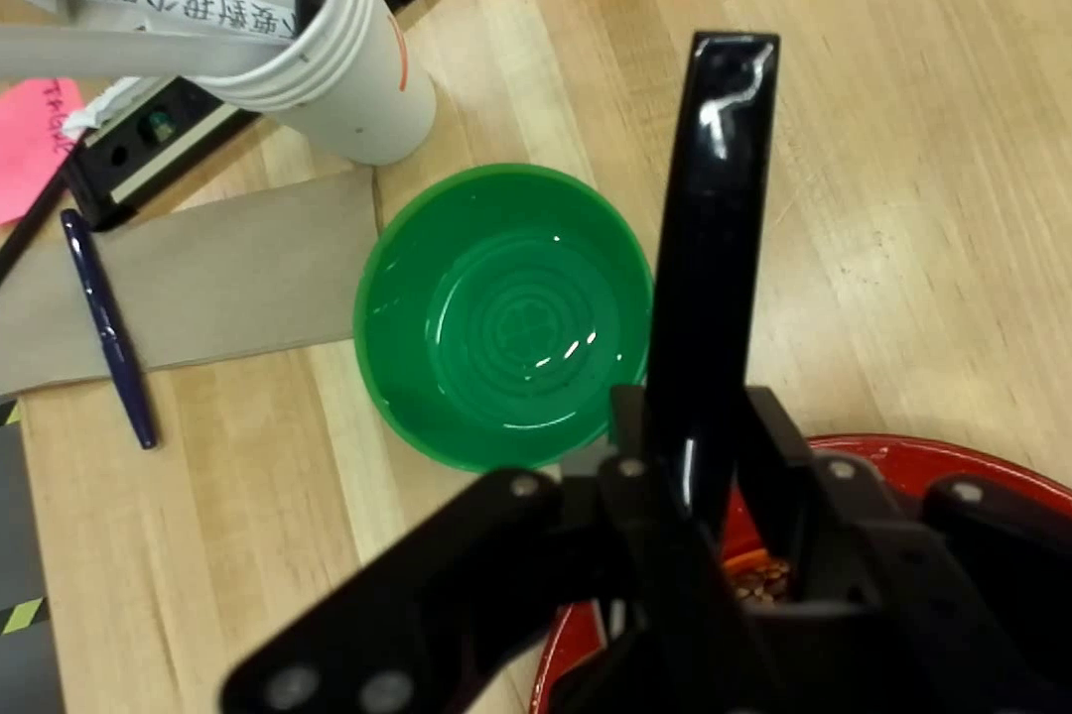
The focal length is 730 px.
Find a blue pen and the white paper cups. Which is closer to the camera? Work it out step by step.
Blue pen: at (110, 326), depth ≈ 37.0 cm
White paper cups: at (376, 108), depth ≈ 30.3 cm
Comparison: 30.3 < 37.0
Closer: white paper cups
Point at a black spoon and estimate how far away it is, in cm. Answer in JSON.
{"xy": [712, 228], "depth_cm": 15.1}
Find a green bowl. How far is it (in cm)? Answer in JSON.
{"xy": [525, 317], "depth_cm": 31.9}
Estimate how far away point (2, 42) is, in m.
0.165
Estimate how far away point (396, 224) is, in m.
0.292
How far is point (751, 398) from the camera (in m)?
0.158
